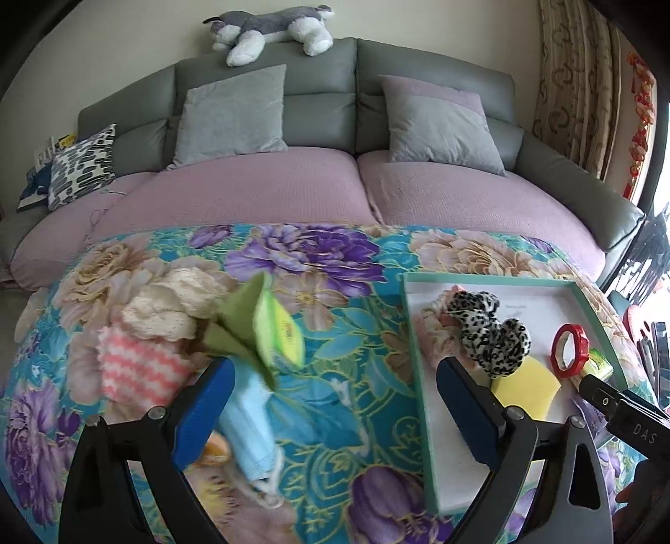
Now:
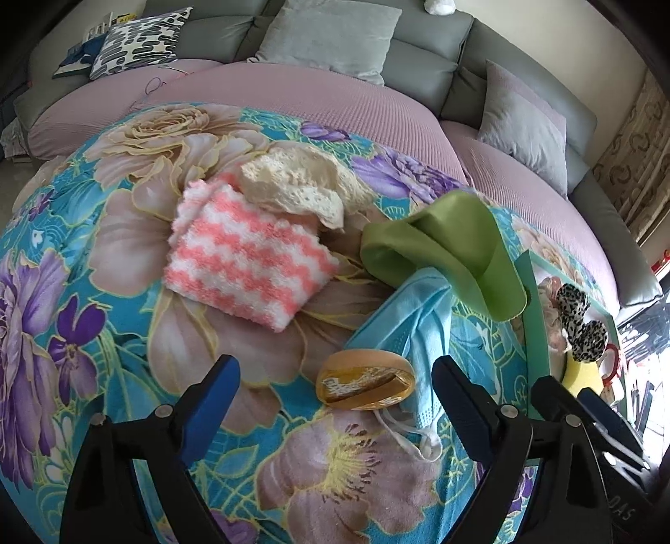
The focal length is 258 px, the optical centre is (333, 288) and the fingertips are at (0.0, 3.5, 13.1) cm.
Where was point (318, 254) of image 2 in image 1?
[171, 361]
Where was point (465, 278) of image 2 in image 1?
[251, 359]
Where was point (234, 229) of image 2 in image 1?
[127, 355]
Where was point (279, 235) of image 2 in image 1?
[147, 354]
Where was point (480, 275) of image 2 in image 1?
[257, 354]
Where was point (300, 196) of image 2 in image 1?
[144, 328]
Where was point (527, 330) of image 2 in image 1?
[412, 365]
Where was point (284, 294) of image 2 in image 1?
[150, 393]
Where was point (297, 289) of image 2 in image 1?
[158, 388]
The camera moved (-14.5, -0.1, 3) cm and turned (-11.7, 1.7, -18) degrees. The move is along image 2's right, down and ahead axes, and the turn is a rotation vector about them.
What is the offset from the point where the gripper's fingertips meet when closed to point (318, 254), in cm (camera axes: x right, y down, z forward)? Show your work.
In image 1: (171, 361)
Lens distortion: too large to triangulate
Depth by eye ≈ 15.5 cm
Right of the camera = (x - centre x) × depth / focal length = (318 - 333) × 15.5 / 258 = -0.9 cm
Down from the camera = (y - centre y) × depth / focal length = (254 - 288) × 15.5 / 258 = -2.0 cm
From the fingertips = (right, down, depth) - fingertips = (-0.9, -2.0, 15.5) - (0.0, 3.5, 13.1) = (-0.9, -5.5, 2.4) cm
Between the fingers? no
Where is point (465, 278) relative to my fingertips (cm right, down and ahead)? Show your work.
In image 1: (251, 359)
Lens distortion: too large to triangulate
Depth by eye ≈ 13.3 cm
Right of the camera ≈ 7.5 cm
Down from the camera ≈ -0.5 cm
From the fingertips = (right, down, depth) - fingertips = (7.5, -0.5, 13.3) - (0.0, 3.5, 13.1) = (7.5, -4.0, 0.2) cm
Between the fingers? no
